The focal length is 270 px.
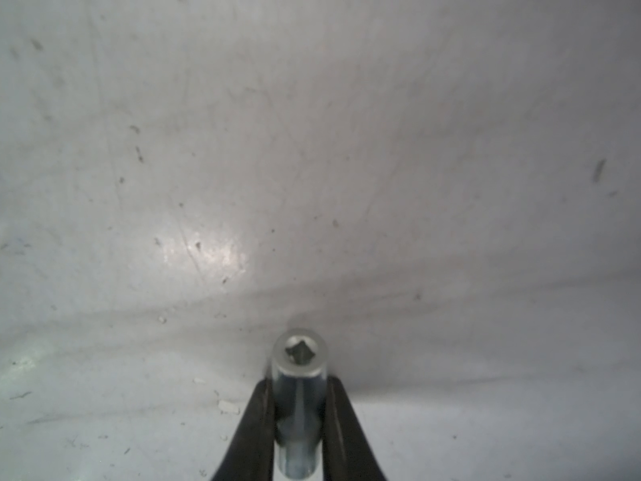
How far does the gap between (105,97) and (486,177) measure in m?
0.091

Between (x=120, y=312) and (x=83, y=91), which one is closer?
(x=83, y=91)

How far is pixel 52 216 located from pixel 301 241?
0.071m

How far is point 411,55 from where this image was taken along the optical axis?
5.7cm

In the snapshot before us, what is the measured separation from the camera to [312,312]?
83 mm

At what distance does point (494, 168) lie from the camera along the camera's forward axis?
2.58 inches

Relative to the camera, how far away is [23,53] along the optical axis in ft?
0.181

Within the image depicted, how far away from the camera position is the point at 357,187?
0.221ft

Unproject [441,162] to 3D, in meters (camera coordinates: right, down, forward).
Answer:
(0.028, -0.017, 0.065)

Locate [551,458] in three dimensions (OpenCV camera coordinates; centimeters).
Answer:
(8.5, 7.5, 10.7)

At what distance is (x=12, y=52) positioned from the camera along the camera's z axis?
55 millimetres

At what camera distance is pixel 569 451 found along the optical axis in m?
0.105

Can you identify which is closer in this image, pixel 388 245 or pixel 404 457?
pixel 388 245

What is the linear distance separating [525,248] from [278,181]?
2.57 inches

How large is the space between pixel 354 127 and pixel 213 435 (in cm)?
12.1

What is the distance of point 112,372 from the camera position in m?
0.095

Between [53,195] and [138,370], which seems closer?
[53,195]
